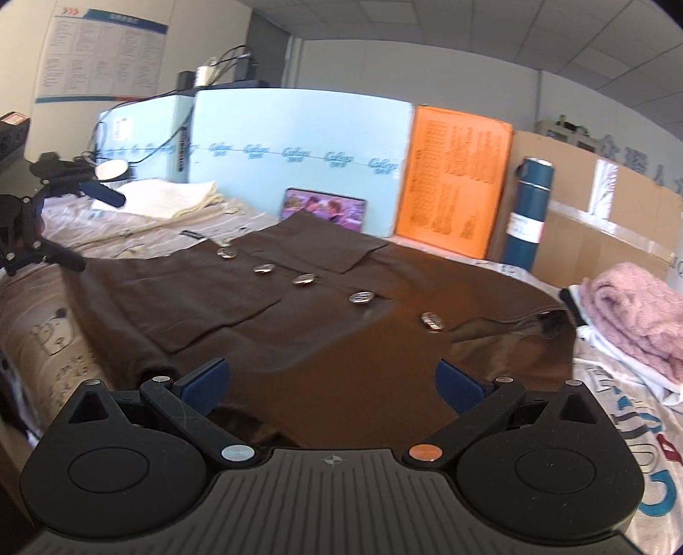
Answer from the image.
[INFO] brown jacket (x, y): [325, 307]
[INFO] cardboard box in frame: Yes
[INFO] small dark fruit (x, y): No small dark fruit in view
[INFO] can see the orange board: Yes
